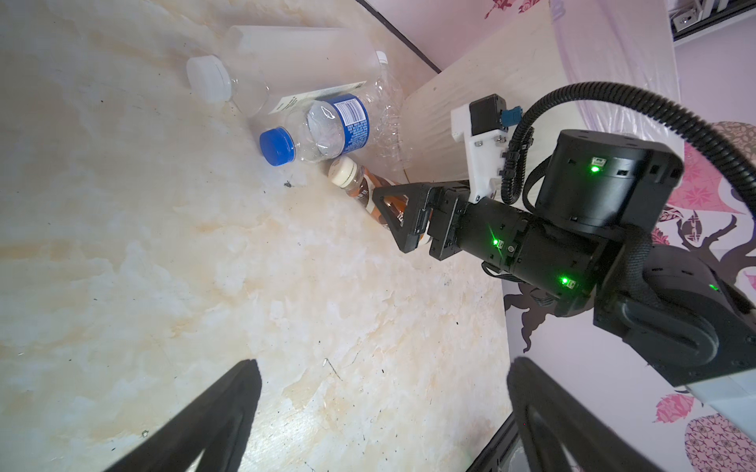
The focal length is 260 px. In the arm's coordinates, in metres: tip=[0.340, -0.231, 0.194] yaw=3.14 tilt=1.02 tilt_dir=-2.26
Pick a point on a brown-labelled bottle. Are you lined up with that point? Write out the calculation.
Brown-labelled bottle: pixel (360, 185)
Going straight down, the gripper lands at: (219, 333)
Gap right in the image ≈ 0.118 m
Gap up in the image ≈ 0.145 m
Image right, in the arm's axes = (cos(yaw), sin(yaw)) = (cos(3.14), sin(3.14)) = (-1.000, 0.002)
Image up, in the arm's axes = (-sin(yaw), cos(yaw)) = (-0.002, -1.000)
Move = gap right × image right + gap up × image up = 0.118 × (-1.000, 0.002) + 0.145 × (-0.002, -1.000) = (-0.118, -0.145) m
Goal = tip + move = (0.340, -0.231) + (-0.118, -0.145) = (0.222, -0.376) m
Length of the move = √((-0.118)² + (-0.145)²) = 0.187 m
Lined up (within 0.02 m)? 0.187 ≥ 0.02, so no
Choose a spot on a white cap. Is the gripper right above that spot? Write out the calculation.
White cap: pixel (209, 78)
Going straight down, the gripper lands at: (219, 333)
Gap right in the image ≈ -0.043 m
Gap up in the image ≈ 0.177 m
Image right, in the arm's axes = (cos(yaw), sin(yaw)) = (cos(3.14), sin(3.14)) = (-1.000, 0.002)
Image up, in the arm's axes = (-sin(yaw), cos(yaw)) = (-0.002, -1.000)
Move = gap right × image right + gap up × image up = -0.043 × (-1.000, 0.002) + 0.177 × (-0.002, -1.000) = (0.043, -0.177) m
Goal = tip + move = (0.340, -0.231) + (0.043, -0.177) = (0.383, -0.408) m
Length of the move = √(0.043² + (-0.177)²) = 0.182 m
Lined up (within 0.02 m)? 0.182 ≥ 0.02, so no
